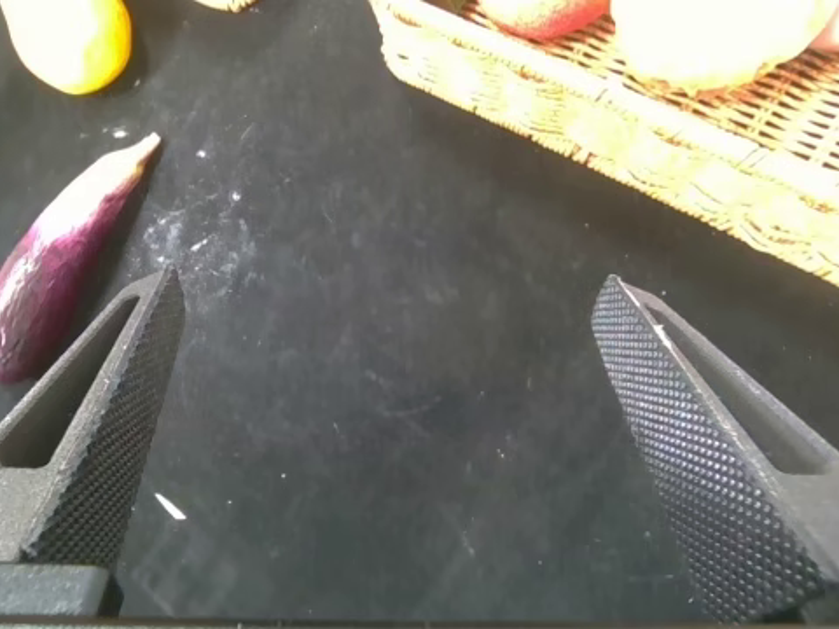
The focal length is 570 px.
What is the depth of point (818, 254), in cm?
22.4
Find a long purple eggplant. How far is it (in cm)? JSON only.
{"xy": [25, 311], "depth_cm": 32.3}
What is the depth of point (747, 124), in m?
0.250
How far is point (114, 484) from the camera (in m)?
0.090
